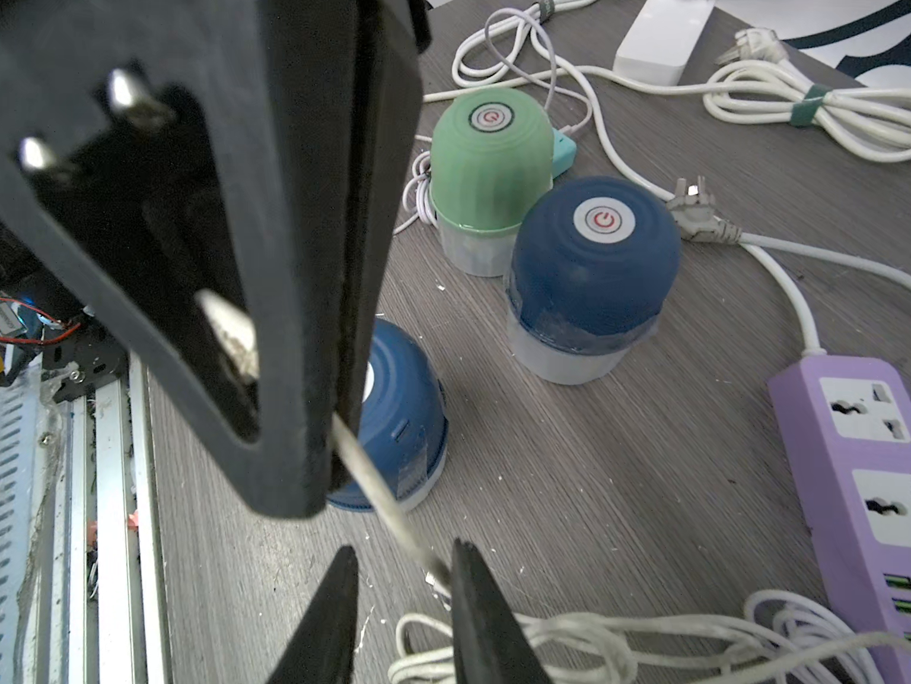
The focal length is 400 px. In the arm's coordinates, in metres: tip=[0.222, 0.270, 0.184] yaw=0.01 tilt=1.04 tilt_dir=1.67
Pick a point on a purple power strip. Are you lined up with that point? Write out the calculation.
Purple power strip: at (881, 466)
Spot straight below the gripper: (456, 589)
Offset right in the picture: about 0.224 m
Offset up in the picture: about 0.051 m
Picture right, in the arm's axes = (cos(yaw), sin(yaw)) = (cos(0.01), sin(0.01)) = (1.000, 0.010)
Picture up, in the arm's axes = (-sin(yaw), cos(yaw)) = (-0.010, 1.000)
Move = offset right * picture right + offset up * picture up = 0.224 * (1.000, 0.010) + 0.051 * (-0.010, 1.000) = (0.223, 0.053) m
Target = tip + move = (0.222, 0.270) + (0.223, 0.053) = (0.445, 0.323) m
Length of the move = sqrt(0.223^2 + 0.053^2) = 0.229 m
Lined up (within 0.02 m)? 0.229 >= 0.02, so no
